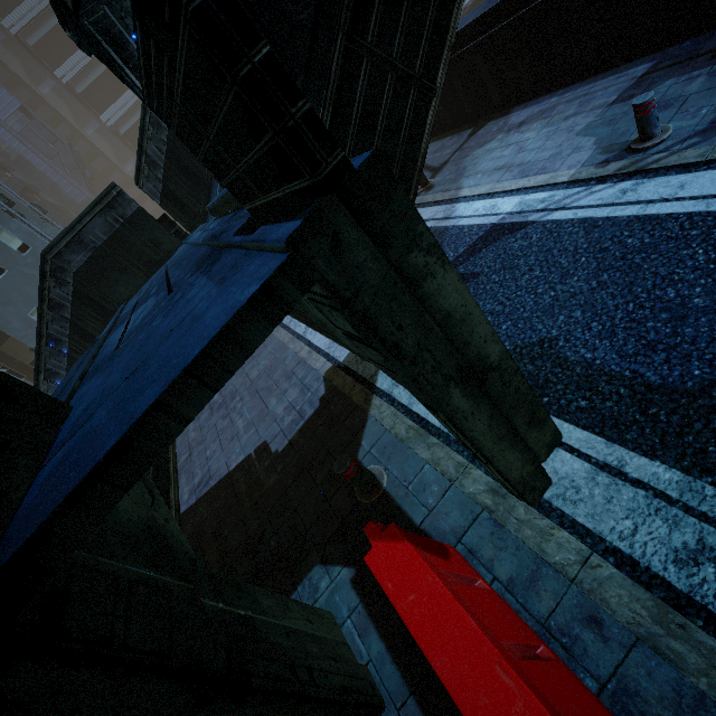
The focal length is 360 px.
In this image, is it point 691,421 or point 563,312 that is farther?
point 563,312

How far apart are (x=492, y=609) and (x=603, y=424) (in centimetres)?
180

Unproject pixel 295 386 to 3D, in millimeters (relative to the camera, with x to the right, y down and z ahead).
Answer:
(-1204, 553, 6941)

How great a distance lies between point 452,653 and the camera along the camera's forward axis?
198cm

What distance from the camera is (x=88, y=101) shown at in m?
48.7

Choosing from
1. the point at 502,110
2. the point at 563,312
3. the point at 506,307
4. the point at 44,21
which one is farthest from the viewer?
the point at 44,21

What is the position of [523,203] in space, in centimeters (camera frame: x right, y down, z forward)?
(276, -259, 599)

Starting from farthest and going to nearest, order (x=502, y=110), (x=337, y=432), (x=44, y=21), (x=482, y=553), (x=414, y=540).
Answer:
(x=44, y=21)
(x=502, y=110)
(x=337, y=432)
(x=482, y=553)
(x=414, y=540)

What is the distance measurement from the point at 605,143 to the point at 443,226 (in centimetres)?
279

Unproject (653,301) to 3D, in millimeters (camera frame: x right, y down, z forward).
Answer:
(2906, -555, 3516)

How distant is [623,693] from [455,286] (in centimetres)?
273

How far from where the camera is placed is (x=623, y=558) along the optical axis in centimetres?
253

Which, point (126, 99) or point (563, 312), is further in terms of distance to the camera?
point (126, 99)

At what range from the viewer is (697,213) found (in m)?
3.81

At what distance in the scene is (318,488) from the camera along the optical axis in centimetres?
481

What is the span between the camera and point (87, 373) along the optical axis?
2146mm

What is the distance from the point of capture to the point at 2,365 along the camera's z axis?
20562 millimetres

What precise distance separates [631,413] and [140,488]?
3.61 meters

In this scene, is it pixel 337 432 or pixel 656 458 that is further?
pixel 337 432

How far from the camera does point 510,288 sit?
4914 mm

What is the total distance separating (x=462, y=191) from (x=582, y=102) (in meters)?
2.56

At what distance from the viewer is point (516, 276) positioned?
4980 millimetres

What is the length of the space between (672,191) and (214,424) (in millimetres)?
8838
